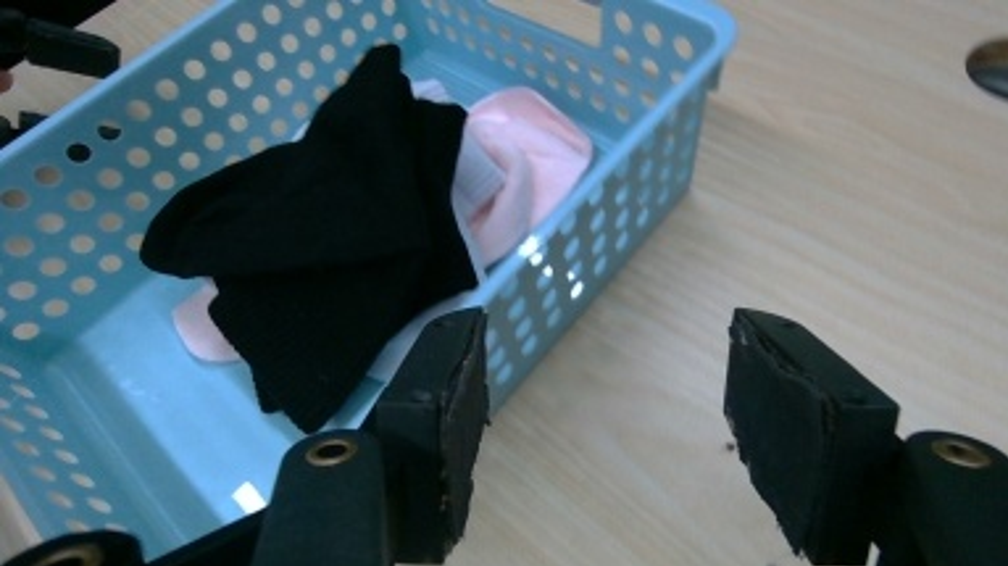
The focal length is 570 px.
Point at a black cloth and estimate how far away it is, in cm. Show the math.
Position in the image: (314, 227)
Endpoints: (223, 330), (459, 137)
Size in pixels = sqrt((459 - 223)**2 + (330 - 137)**2) = 305 px
True size ~ 12.7 cm
Depth = focal length * true size / size in pixels = 570 * 12.7 / 305 = 23.7 cm
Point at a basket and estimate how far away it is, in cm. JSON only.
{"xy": [140, 440], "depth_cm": 25.0}
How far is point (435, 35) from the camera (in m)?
0.330
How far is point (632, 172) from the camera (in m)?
0.205
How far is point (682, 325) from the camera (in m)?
0.245
